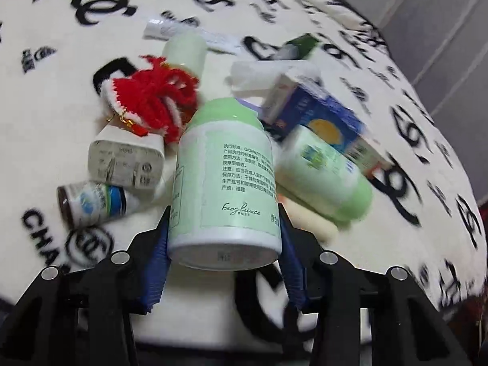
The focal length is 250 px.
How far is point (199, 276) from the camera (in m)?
0.121
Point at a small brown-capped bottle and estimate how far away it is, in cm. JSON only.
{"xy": [96, 203], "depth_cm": 11.2}
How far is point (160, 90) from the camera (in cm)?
15.0
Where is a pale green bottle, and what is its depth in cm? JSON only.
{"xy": [224, 181], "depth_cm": 9.4}
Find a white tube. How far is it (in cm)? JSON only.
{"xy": [217, 40], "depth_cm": 27.8}
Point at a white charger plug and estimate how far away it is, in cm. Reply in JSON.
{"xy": [126, 161], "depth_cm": 11.8}
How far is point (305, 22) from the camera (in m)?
0.462
